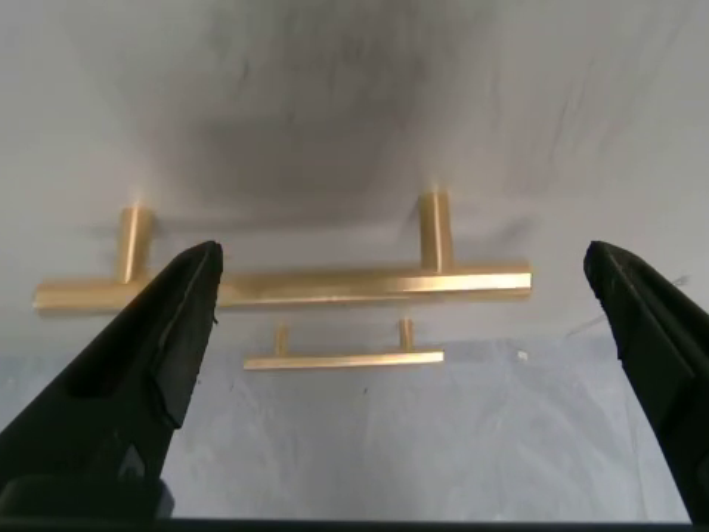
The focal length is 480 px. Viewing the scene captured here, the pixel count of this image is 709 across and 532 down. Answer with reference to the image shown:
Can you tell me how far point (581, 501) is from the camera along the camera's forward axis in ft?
1.62

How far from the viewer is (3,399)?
23.07 inches

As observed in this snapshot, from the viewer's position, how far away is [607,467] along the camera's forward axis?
19.70 inches

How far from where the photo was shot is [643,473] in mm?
496

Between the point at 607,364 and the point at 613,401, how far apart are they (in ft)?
0.13

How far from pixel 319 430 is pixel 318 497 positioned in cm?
6.8

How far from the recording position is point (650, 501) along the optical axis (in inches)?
19.25

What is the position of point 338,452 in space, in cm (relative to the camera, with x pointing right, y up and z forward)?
(-1.7, -20.4, 52.9)

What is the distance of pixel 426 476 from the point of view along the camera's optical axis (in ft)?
1.69

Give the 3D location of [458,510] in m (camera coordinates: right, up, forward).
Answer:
(0.109, -0.256, 0.502)

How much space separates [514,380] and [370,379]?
161 mm

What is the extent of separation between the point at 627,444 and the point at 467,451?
17.0 cm

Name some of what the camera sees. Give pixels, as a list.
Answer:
- gold handle (285, 284)

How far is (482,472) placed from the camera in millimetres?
510

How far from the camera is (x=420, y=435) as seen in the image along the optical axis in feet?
1.73
